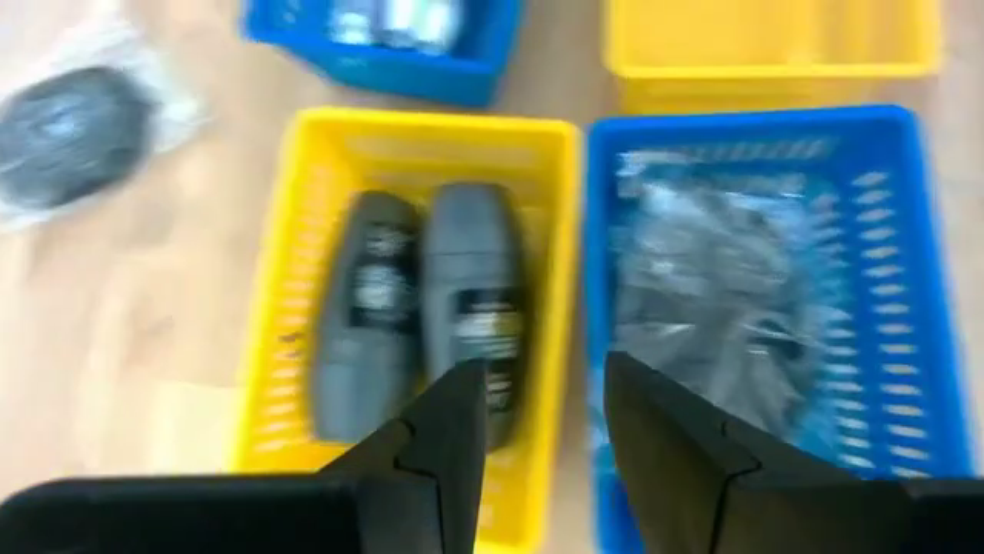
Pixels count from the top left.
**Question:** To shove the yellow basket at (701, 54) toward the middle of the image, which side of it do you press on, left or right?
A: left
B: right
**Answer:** B

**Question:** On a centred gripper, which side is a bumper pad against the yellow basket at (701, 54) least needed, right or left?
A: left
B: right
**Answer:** A

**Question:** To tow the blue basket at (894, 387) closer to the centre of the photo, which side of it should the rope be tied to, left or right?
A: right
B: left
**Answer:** B

